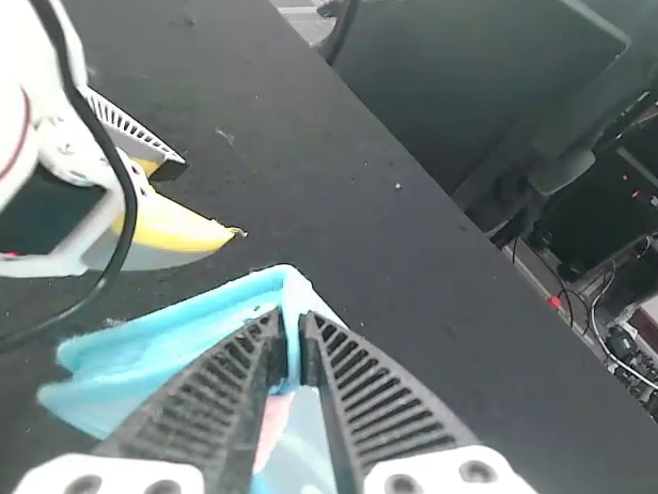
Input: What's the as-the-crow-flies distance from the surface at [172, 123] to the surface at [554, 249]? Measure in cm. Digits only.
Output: 142.0
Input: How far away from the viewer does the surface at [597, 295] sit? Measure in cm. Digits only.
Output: 159.7
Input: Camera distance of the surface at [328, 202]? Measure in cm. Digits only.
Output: 45.2
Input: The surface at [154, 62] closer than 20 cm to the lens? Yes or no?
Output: no
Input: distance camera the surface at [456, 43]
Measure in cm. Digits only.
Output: 63.1
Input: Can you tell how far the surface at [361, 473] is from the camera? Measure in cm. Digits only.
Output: 8.0
